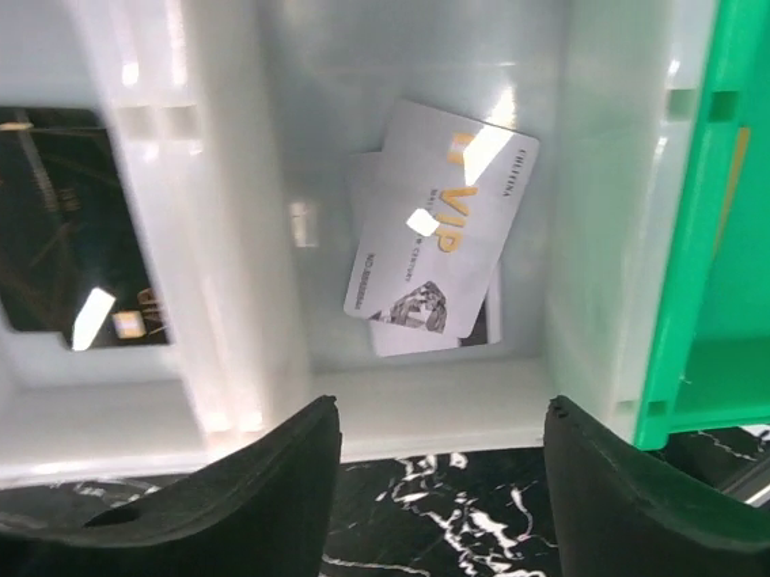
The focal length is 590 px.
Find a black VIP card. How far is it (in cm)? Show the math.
Location: (29, 156)
Endpoints: (12, 107), (92, 346)
Size in pixels = √((92 − 12)² + (346 − 107)²) = 252 px
Real size ≈ 9.0 cm
Depth = focal length × real size ÷ size in pixels = 590 × 9.0 ÷ 252 = 21.1 cm
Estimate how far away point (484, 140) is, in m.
0.208
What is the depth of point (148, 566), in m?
0.054
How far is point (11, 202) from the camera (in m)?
0.202
